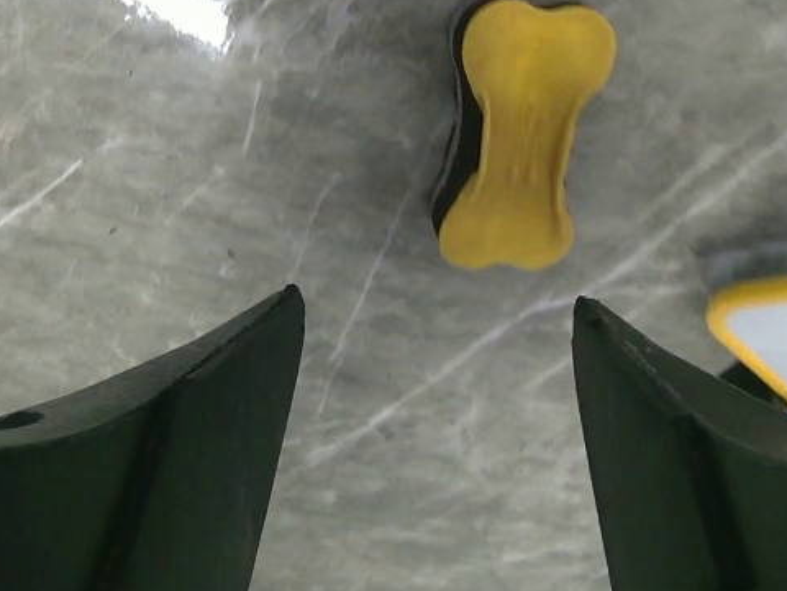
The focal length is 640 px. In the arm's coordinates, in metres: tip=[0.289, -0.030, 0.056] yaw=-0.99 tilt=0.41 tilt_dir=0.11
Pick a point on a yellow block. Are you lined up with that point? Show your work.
Yellow block: pixel (535, 63)
Going straight down, the gripper lands at: (412, 213)
Gap right in the picture ≈ 0.028 m
Gap up in the picture ≈ 0.048 m
Picture right, in the arm's axes = (cos(yaw), sin(yaw)) = (cos(-0.99), sin(-0.99)) = (0.549, -0.836)
Picture up, in the arm's axes = (-sin(yaw), cos(yaw)) = (0.836, 0.549)
Move = gap right · picture right + gap up · picture up = 0.028 · (0.549, -0.836) + 0.048 · (0.836, 0.549) = (0.056, 0.003) m
New position = tip + move = (0.289, -0.030) + (0.056, 0.003) = (0.345, -0.027) m
Distance to move = √(0.056² + 0.003²) = 0.056 m
Lined up (within 0.02 m)? 0.056 ≥ 0.02, so no
